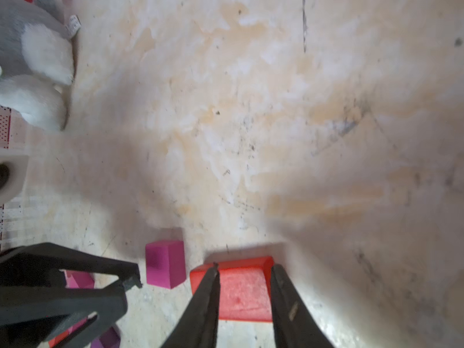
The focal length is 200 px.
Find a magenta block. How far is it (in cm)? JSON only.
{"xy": [166, 270], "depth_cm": 15.0}
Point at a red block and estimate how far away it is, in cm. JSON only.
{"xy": [245, 276], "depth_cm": 11.4}
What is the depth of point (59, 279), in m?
0.158
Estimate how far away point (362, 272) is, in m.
0.097
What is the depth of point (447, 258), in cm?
8.2
